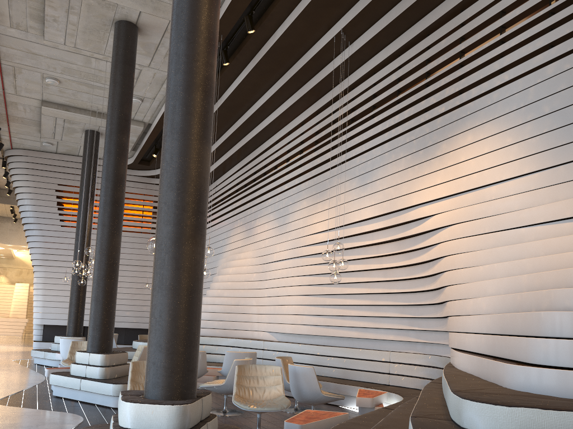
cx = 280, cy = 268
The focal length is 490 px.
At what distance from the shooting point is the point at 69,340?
10.2m

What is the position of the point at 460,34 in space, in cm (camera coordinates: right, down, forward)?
(221, -287, 605)

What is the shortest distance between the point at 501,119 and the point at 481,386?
327 centimetres

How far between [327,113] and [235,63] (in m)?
1.92

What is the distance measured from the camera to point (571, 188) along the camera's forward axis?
14.9ft

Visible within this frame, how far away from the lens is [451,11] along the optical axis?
6143 millimetres

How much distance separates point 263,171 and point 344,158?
355cm

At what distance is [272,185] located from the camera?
10564 mm

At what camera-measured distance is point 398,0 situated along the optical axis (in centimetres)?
654

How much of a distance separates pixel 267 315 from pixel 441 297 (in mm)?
4639

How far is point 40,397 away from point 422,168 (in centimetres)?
642

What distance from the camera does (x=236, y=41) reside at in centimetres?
852

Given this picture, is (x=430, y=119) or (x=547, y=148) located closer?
(x=547, y=148)

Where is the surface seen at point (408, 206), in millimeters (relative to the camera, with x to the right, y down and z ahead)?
(1698, -816, 6543)

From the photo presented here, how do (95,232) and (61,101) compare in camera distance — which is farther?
(95,232)

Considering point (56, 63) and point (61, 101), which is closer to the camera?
point (56, 63)

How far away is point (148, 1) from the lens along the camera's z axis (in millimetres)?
7431

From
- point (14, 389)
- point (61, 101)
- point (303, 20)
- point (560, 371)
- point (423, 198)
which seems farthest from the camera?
point (61, 101)

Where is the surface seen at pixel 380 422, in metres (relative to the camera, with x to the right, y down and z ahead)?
(0.77, 1.20, 3.80)

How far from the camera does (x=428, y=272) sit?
21.3 feet

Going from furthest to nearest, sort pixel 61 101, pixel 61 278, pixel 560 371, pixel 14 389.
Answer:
pixel 61 278, pixel 61 101, pixel 14 389, pixel 560 371

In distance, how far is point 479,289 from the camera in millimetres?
5082

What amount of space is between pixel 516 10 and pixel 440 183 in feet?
6.51
